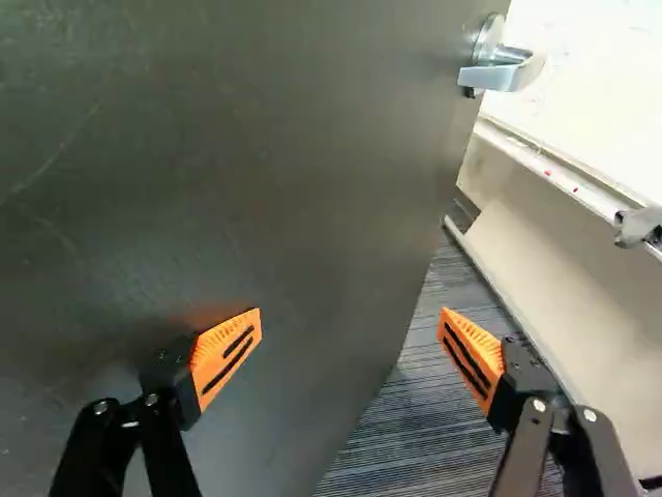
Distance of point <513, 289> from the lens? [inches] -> 45.6 in
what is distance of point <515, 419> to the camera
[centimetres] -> 9.8 cm
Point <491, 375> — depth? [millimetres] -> 117 mm
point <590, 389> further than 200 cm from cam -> no
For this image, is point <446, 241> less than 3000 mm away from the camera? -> yes
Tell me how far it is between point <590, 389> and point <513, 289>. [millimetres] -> 460 mm
